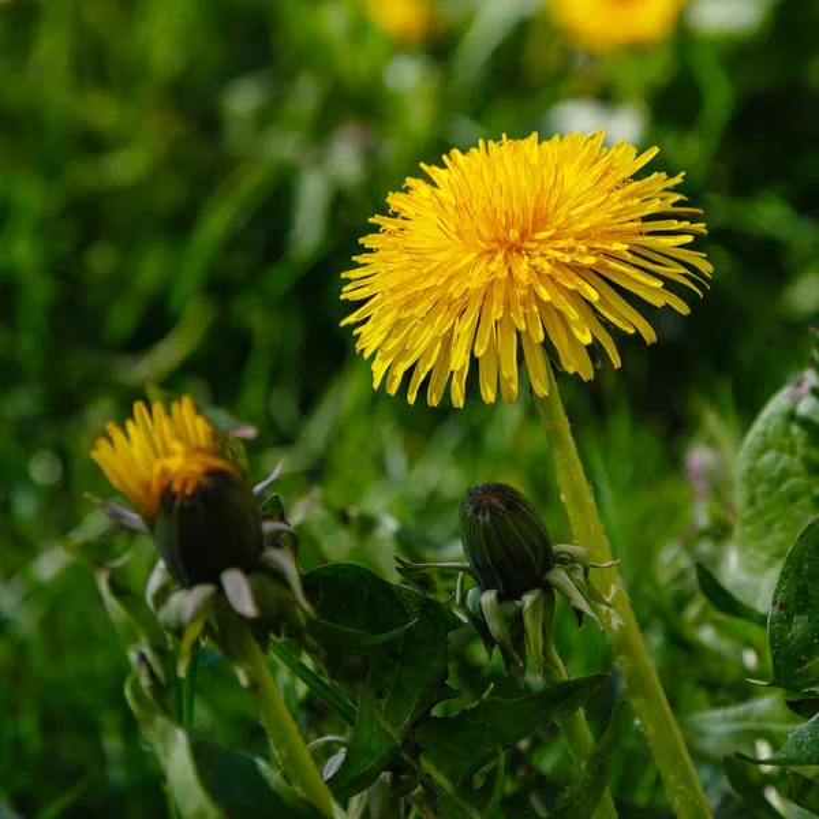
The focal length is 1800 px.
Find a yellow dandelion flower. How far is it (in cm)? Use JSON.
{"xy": [519, 264], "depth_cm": 20.2}
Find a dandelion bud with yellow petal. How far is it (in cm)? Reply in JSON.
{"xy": [184, 490], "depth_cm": 18.4}
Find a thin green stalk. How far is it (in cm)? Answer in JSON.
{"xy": [576, 729], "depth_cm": 19.8}
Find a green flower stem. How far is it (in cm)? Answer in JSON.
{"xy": [276, 713], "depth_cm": 19.2}
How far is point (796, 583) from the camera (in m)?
0.21
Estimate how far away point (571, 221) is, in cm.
20.5
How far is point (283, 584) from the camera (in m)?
0.18
